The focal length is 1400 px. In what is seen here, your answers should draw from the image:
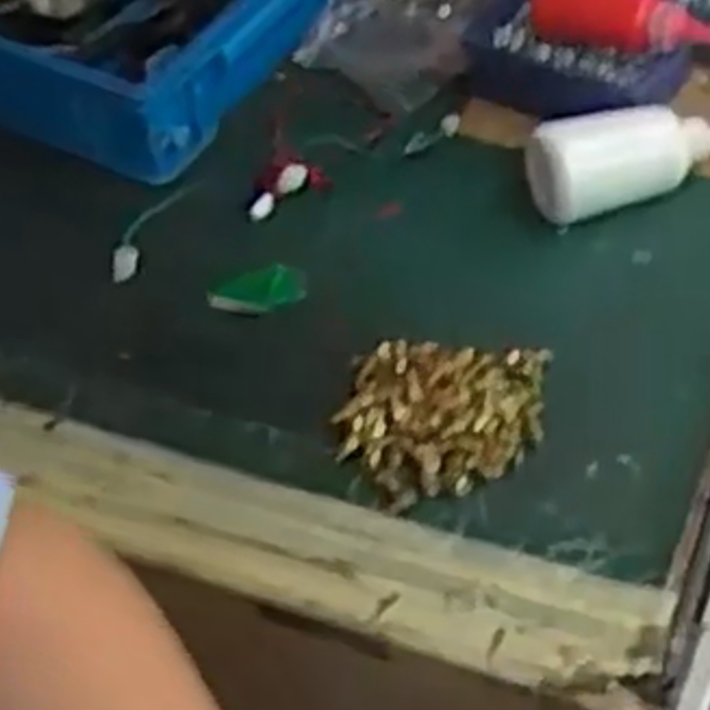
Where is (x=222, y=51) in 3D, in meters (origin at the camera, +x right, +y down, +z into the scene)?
(-0.095, -0.218, 1.000)

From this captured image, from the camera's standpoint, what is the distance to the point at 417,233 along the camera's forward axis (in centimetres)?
94.0

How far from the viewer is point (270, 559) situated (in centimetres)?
75.5

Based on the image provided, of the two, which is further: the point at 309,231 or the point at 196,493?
the point at 309,231

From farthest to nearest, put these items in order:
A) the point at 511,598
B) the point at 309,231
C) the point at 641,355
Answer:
1. the point at 309,231
2. the point at 641,355
3. the point at 511,598

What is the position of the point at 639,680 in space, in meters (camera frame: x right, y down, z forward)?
(0.138, 0.158, 0.683)

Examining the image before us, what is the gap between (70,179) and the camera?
1007 millimetres

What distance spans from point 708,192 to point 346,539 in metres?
0.358

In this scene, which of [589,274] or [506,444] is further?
[589,274]

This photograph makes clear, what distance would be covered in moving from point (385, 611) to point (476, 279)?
26.9 centimetres

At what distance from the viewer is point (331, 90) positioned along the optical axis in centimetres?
103.5

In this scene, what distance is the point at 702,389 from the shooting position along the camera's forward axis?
0.799 m

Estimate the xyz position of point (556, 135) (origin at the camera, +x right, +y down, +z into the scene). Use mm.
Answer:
(131, -143, 906)

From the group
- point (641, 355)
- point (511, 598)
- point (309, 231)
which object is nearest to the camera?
point (511, 598)

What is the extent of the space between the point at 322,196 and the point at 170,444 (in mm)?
211

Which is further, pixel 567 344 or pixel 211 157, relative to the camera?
pixel 211 157

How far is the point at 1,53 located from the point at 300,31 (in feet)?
0.766

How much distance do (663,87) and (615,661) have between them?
42.9cm

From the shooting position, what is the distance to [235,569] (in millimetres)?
755

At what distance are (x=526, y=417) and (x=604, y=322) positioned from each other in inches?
4.01

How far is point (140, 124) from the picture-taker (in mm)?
959

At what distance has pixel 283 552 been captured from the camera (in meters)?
0.756

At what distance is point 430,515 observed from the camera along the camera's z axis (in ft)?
2.546
